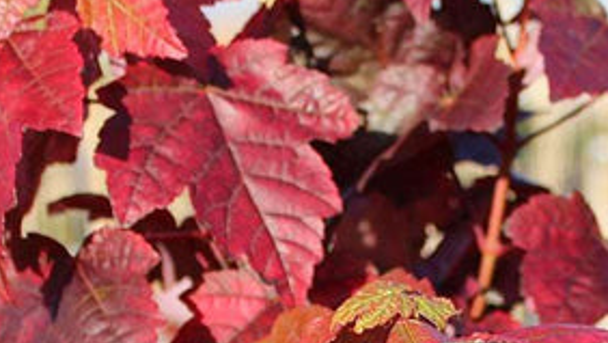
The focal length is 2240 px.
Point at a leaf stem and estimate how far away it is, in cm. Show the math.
Position in the image: (557, 121)
Endpoints: (518, 145), (596, 98)
Span in pixels = √((596 - 518)² + (145 - 98)²) = 91 px
Physical span ≈ 2.7 cm
Distance from the camera = focal length · physical span / span in pixels = 2240 · 2.7 / 91 = 66.5 cm
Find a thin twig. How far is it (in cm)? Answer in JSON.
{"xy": [509, 139], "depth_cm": 66.8}
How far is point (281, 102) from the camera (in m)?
0.619
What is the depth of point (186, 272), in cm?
68.7
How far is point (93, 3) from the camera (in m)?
0.593
